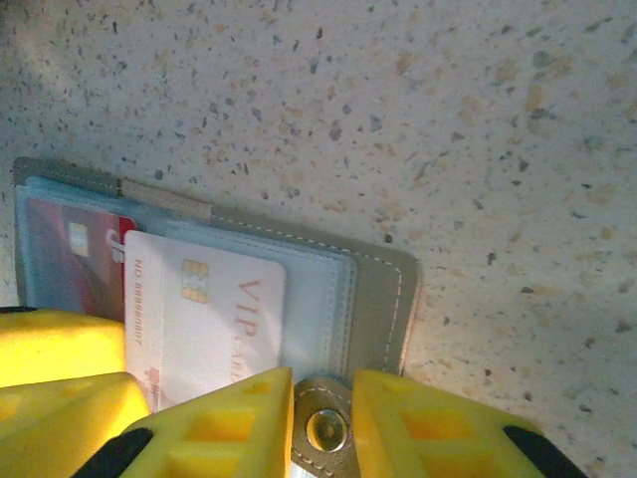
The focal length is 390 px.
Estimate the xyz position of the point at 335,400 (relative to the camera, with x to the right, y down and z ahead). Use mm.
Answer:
(4, 38, 94)

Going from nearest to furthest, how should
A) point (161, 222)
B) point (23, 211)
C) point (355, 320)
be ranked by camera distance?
1. point (355, 320)
2. point (161, 222)
3. point (23, 211)

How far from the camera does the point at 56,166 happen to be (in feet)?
0.487

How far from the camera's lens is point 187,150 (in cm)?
11.4

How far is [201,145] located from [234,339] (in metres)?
0.055

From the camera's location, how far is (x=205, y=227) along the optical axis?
4.30 inches

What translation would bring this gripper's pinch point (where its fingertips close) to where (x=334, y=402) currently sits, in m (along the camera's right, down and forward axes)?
(0.002, 0.004, 0.001)

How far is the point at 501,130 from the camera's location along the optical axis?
0.074 m

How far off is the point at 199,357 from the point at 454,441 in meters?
0.075

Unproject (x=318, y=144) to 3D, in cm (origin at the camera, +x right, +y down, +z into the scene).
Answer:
(0.0, -2.4, 9.3)

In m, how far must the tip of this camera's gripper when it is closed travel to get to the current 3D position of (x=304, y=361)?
0.008

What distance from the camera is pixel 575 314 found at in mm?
73

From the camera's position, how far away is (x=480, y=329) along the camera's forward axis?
8.2 cm

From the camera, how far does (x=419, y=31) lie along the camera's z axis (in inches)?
3.09

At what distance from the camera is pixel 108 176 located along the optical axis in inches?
5.27

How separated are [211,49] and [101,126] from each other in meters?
0.055

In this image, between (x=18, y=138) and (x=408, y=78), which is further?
(x=18, y=138)

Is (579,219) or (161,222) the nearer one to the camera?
(579,219)

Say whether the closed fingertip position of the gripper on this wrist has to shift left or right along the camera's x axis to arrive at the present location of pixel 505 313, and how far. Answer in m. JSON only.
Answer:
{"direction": "right", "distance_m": 0.036}

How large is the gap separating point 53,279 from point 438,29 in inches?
5.76

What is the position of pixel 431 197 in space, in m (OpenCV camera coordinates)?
(0.024, -0.010, 0.082)

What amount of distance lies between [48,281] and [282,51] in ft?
0.389

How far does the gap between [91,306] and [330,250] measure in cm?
9.1

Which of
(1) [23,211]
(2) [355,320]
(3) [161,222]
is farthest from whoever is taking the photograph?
(1) [23,211]

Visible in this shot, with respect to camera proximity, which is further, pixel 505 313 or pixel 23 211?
pixel 23 211

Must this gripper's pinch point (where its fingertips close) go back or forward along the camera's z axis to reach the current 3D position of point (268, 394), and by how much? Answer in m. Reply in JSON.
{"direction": "back", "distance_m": 0.017}

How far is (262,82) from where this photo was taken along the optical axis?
0.323 ft
